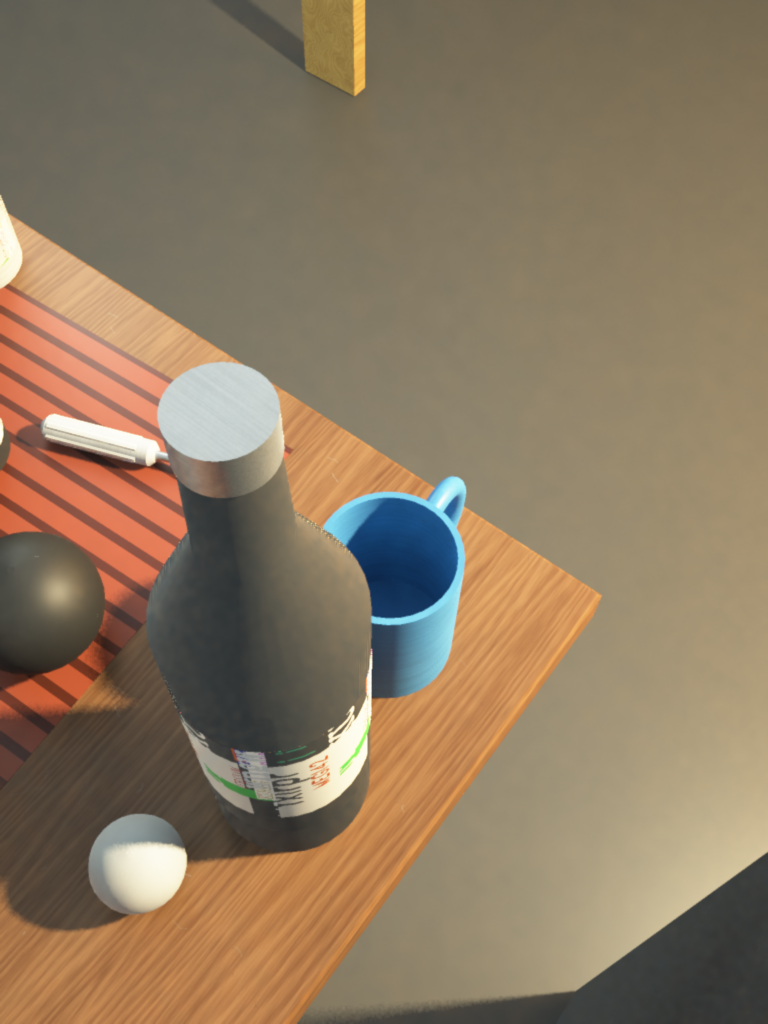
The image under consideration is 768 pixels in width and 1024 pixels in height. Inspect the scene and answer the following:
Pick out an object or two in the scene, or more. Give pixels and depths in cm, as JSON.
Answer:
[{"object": "ball", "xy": [46, 602], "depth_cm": 49.9}, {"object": "screwdriver", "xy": [101, 440], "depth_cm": 60.3}]

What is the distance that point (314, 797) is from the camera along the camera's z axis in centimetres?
43.7

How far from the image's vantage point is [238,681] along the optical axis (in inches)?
13.22

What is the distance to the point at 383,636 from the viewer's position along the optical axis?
47.8cm

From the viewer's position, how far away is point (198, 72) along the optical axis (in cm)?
221.0

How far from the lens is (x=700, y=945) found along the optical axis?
28.25 inches

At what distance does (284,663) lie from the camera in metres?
0.334

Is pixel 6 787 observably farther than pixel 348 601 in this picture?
Yes

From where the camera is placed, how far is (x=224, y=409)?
0.265 metres

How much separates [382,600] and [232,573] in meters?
0.266

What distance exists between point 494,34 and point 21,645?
2.123m

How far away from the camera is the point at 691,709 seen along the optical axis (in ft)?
5.020

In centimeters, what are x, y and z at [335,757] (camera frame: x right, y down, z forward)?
(-1.8, 9.4, 41.0)

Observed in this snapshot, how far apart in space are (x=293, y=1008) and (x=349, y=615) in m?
0.223

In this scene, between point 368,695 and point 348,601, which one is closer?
point 348,601

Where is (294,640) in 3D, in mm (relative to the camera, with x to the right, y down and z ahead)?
(-27, 39, 330)

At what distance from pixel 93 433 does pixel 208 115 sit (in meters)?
1.721

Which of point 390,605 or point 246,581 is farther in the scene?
point 390,605
